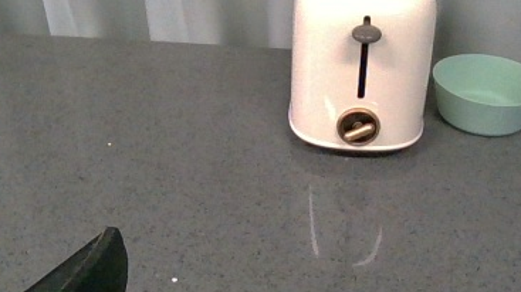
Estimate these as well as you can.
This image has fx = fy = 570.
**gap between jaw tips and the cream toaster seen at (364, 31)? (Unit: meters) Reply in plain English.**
The gap is 0.384 m.

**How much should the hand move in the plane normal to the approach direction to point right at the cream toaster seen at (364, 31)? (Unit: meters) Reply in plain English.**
You'd move 0.048 m right and 0.092 m down.

